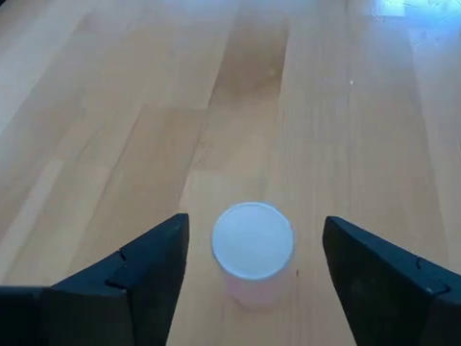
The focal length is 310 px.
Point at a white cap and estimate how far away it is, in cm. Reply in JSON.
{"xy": [253, 240], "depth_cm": 10.1}
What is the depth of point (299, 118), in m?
0.205
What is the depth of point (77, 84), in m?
0.239
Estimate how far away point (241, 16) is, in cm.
27.1
